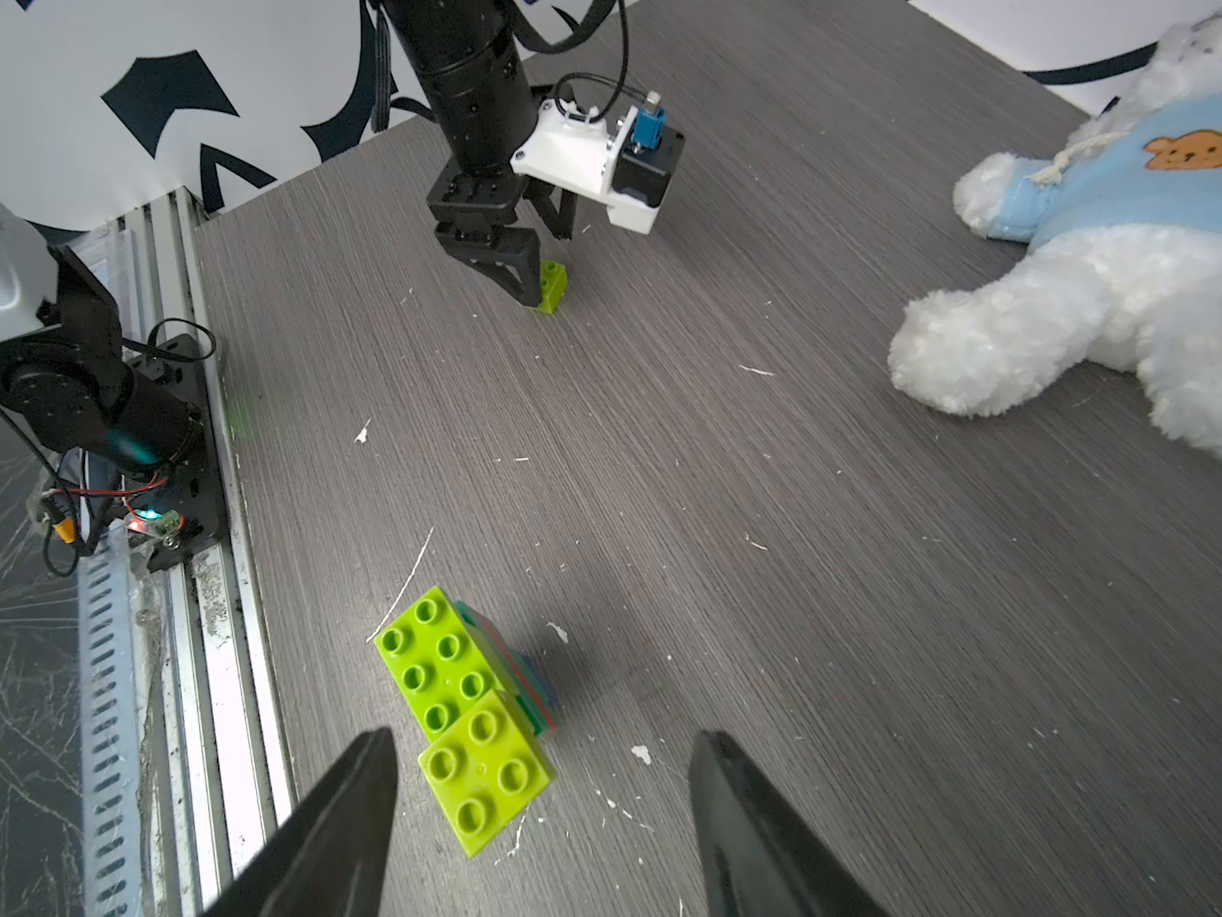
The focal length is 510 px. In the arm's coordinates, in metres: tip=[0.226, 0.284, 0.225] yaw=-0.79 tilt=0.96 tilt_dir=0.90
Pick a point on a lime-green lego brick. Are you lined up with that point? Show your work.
Lime-green lego brick: pixel (484, 766)
Where the gripper would land if lowered straight down: (623, 755)
Gap right in the image ≈ -0.035 m
Gap up in the image ≈ -0.002 m
Image right, in the arm's axes = (cos(yaw), sin(yaw)) = (cos(-0.79), sin(-0.79)) = (0.704, -0.710)
Image up, in the arm's axes = (-sin(yaw), cos(yaw)) = (0.710, 0.704)
Move = gap right × image right + gap up × image up = -0.035 × (0.704, -0.710) + (-0.002) × (0.710, 0.704) = (-0.026, 0.023) m
Target = tip + move = (0.226, 0.284) + (-0.026, 0.023) = (0.200, 0.307) m
Length of the move = √((-0.026)² + 0.023²) = 0.035 m
Lined up (within 0.02 m)? 0.035 ≥ 0.02, so no
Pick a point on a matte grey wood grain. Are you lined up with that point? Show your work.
Matte grey wood grain: pixel (984, 622)
Where the gripper would land if lowered straight down: (623, 755)
Gap right in the image ≈ 0.195 m
Gap up in the image ≈ 0.060 m
Image right, in the arm's axes = (cos(yaw), sin(yaw)) = (cos(-0.79), sin(-0.79)) = (0.704, -0.710)
Image up, in the arm's axes = (-sin(yaw), cos(yaw)) = (0.710, 0.704)
Move = gap right × image right + gap up × image up = 0.195 × (0.704, -0.710) + 0.060 × (0.710, 0.704) = (0.180, -0.096) m
Target = tip + move = (0.226, 0.284) + (0.180, -0.096) = (0.406, 0.188) m
Length of the move = √(0.180² + (-0.096)²) = 0.204 m
Lined up (within 0.02 m)? 0.204 ≥ 0.02, so no
